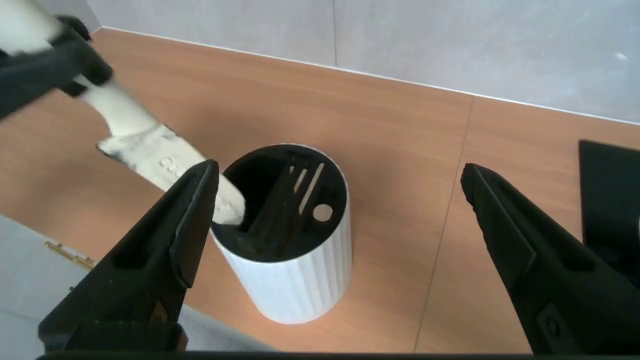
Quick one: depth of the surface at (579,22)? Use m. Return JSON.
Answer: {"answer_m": 0.537}
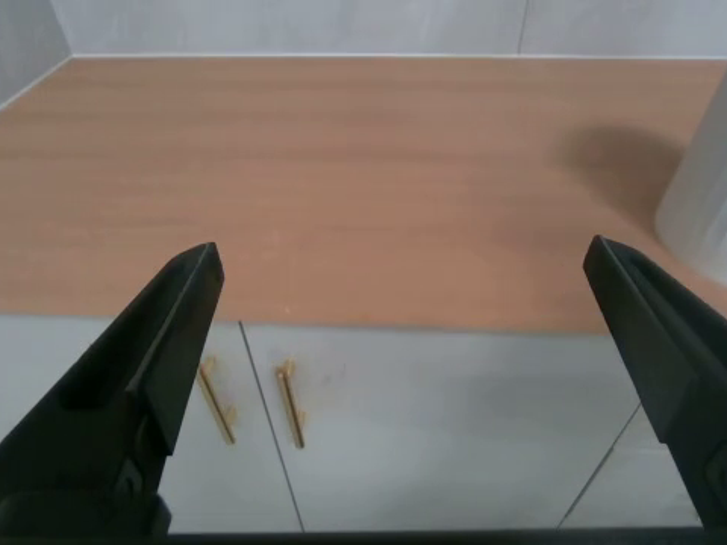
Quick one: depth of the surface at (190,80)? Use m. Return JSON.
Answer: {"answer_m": 0.804}
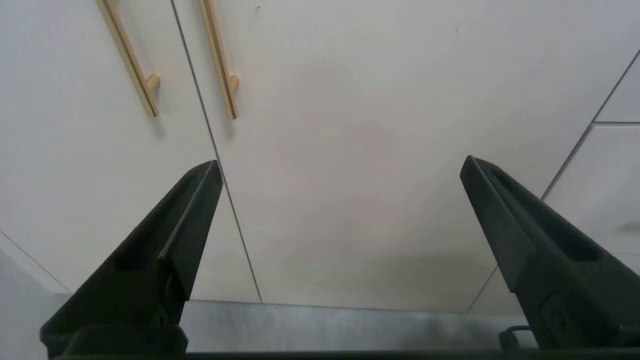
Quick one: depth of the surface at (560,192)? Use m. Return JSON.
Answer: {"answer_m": 0.383}
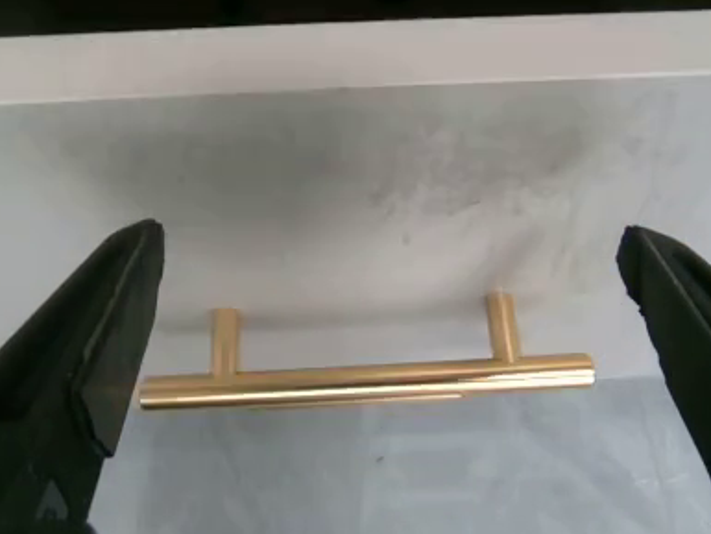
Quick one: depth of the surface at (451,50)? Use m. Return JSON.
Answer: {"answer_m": 0.153}
